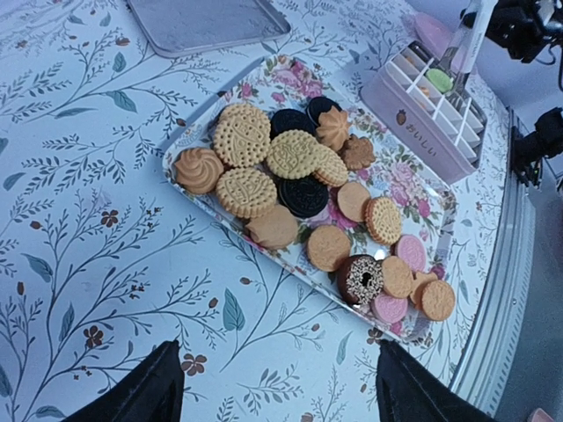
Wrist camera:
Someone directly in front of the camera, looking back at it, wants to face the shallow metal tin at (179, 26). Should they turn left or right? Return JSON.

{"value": "right"}

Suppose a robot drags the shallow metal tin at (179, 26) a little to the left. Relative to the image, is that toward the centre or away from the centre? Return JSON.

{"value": "away from the centre"}

